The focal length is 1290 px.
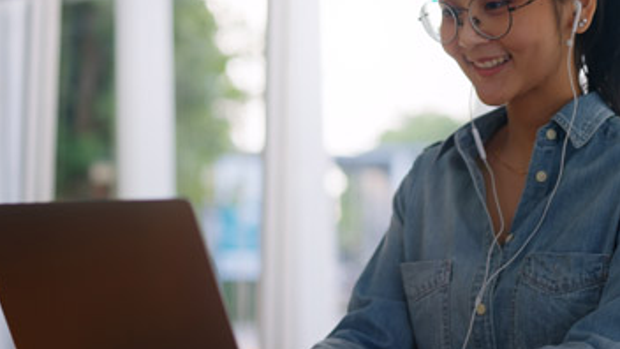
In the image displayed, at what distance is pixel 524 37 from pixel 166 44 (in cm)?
493

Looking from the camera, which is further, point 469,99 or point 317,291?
point 317,291

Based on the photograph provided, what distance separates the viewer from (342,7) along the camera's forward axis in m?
5.56

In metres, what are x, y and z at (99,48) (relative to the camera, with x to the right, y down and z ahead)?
(-2.34, -1.41, 14.68)

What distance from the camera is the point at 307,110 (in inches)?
190

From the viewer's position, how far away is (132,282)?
3.61 ft

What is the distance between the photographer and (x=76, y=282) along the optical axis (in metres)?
1.18

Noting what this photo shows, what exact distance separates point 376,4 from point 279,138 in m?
1.31

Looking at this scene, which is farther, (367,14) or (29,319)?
(367,14)

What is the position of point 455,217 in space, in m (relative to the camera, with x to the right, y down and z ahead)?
(0.19, 0.06, 1.71)

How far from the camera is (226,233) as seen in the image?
14.8 meters

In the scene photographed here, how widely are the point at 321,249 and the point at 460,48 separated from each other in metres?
3.16

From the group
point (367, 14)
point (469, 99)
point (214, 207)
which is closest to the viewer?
point (469, 99)

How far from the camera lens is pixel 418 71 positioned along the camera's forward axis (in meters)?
6.71

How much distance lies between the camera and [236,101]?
16400 mm

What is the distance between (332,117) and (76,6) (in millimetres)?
10739

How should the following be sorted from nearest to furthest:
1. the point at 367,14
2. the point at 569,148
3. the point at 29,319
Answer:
the point at 29,319
the point at 569,148
the point at 367,14

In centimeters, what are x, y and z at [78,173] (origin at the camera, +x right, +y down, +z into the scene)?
(-259, -1, 1484)

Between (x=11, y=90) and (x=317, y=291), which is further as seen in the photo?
(x=11, y=90)

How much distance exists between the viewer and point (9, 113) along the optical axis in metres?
6.27

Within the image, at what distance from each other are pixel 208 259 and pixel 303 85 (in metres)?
3.83

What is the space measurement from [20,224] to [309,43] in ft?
12.0

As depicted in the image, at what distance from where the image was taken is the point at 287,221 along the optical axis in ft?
15.7
